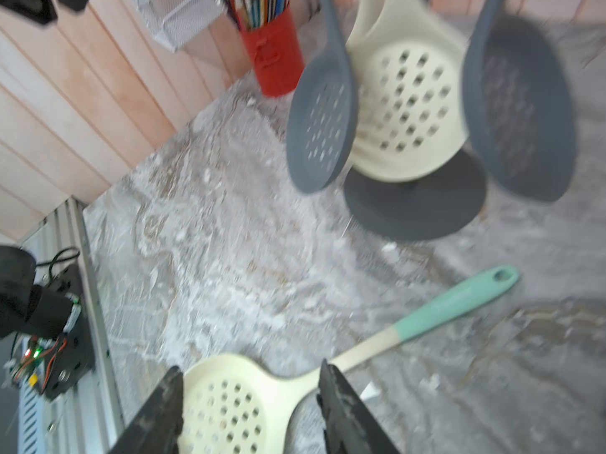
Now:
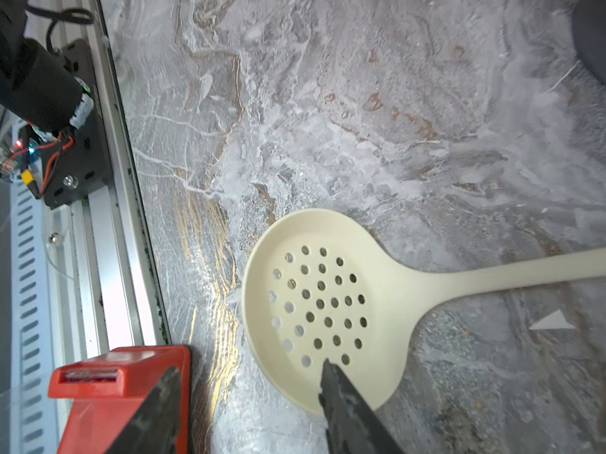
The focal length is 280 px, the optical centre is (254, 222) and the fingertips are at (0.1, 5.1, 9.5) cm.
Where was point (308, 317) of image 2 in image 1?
[213, 437]
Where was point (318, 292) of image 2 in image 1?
[222, 416]
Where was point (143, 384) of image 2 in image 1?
out of view
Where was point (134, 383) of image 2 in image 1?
out of view
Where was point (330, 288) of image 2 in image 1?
[230, 410]
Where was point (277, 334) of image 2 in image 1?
out of view
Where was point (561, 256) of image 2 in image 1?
[364, 342]
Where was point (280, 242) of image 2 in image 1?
[193, 386]
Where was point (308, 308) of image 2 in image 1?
[214, 430]
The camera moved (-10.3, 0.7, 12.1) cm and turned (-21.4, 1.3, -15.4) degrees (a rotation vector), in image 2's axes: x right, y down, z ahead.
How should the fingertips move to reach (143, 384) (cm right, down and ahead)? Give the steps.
In image 1: out of view, so can't triangulate
Depth by eye: about 15.2 cm
Right of the camera: about -6.0 cm
Down from the camera: about 8.2 cm
Offset = (right, down, depth) - fingertips = (-6.0, 8.2, 15.2) - (0.1, 5.1, 9.5) = (-6.1, 3.1, 5.7) cm
Is that point where the fingertips would close? no
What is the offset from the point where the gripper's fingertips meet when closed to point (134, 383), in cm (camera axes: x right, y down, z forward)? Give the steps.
In image 1: out of view, so can't triangulate
Depth by eye: about 14.6 cm
Right of the camera: about -6.2 cm
Down from the camera: about 7.9 cm
Offset = (right, down, depth) - fingertips = (-6.2, 7.9, 14.6) - (0.1, 5.1, 9.5) = (-6.3, 2.8, 5.1) cm
Is that point where the fingertips would close? no
